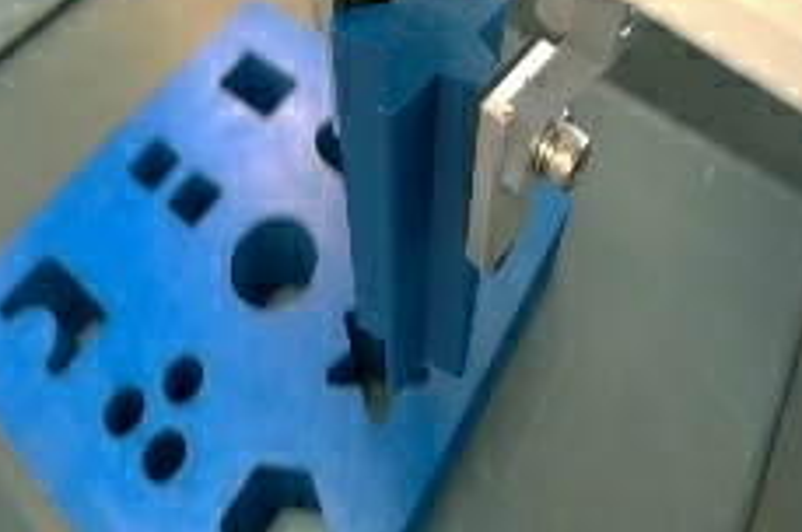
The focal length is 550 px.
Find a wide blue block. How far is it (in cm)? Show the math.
Pixel: (159, 341)
Endpoints: (33, 220), (435, 488)
Apparent size = √((435 - 33)² + (488 - 220)²) = 483 px
Physical size ≈ 23.1 cm
Depth = focal length × physical size / apparent size = 550 × 23.1 / 483 = 26.3 cm
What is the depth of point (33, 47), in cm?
41.7
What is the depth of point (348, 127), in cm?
13.0
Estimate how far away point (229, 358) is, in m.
0.247
